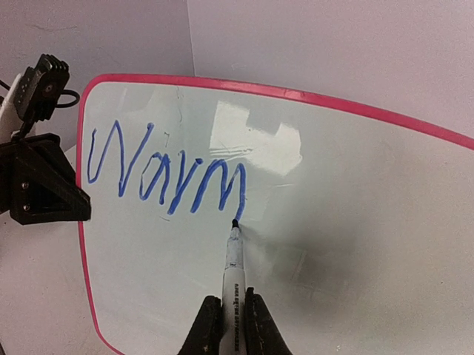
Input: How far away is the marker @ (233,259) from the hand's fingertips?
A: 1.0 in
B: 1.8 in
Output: A
